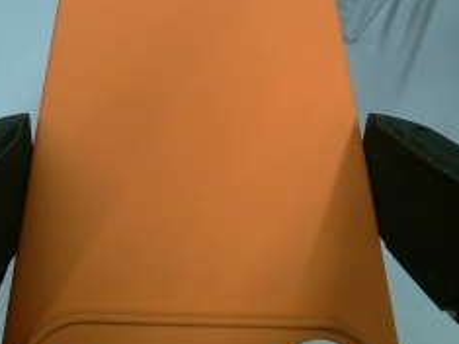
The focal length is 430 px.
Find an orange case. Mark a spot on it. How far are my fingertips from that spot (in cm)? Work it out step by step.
Where the fingertips would meet: at (207, 146), depth ≈ 11.2 cm
Orange case: at (200, 257), depth ≈ 7.9 cm
Ahead = object depth - fingertip depth = 7.9 - 11.2 = -3.3 cm
Right of the fingertips ≈ -0.4 cm
Down from the fingertips ≈ 2.0 cm
Straight-line distance = √(ahead² + right² + down²) = √((-3.3)² + (-0.4)² + 2.0²) = 3.9 cm
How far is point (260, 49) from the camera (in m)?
0.10
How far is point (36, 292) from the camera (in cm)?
7.6
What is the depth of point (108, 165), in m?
0.09
